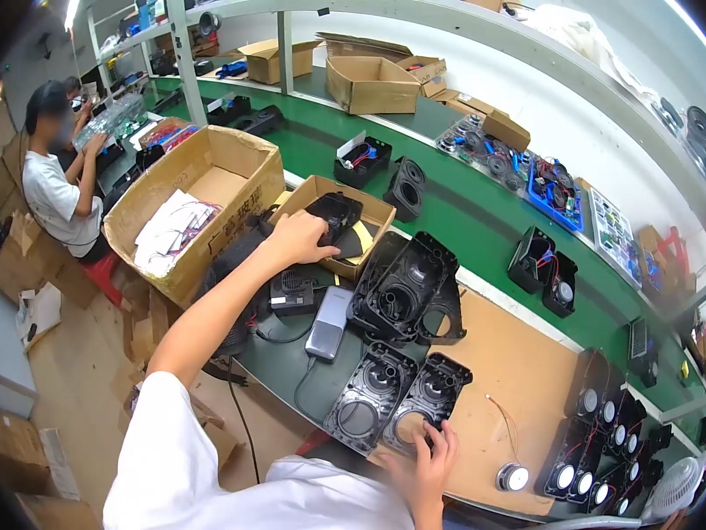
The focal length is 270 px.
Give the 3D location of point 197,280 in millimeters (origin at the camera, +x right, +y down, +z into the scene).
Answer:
(-305, 30, 466)

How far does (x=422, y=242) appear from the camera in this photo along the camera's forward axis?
0.458m

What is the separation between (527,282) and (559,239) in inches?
10.56

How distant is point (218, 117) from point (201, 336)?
3.079ft

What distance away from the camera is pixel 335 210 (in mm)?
589

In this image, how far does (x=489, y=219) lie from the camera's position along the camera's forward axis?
25.07 inches

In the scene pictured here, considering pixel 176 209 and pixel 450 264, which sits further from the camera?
pixel 176 209

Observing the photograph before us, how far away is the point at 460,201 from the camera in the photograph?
0.656 metres

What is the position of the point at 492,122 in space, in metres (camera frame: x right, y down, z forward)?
(0.518, -0.534, 0.810)

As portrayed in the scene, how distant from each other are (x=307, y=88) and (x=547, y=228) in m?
1.303

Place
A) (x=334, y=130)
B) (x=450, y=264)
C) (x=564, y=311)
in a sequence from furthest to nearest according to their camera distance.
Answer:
(x=334, y=130) > (x=564, y=311) > (x=450, y=264)

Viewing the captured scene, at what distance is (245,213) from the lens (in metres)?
0.524

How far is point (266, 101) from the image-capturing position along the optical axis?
3.741ft

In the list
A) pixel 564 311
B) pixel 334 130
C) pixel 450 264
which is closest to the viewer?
pixel 450 264

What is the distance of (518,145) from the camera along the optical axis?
2.711 feet

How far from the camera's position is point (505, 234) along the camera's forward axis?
62.2 centimetres

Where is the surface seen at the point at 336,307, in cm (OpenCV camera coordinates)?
(-2.8, 7.3, 46.0)

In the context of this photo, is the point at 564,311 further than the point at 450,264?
Yes

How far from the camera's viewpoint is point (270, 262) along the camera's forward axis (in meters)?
0.383

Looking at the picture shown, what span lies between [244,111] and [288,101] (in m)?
0.246

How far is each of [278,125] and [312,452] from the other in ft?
3.357

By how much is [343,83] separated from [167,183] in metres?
0.691
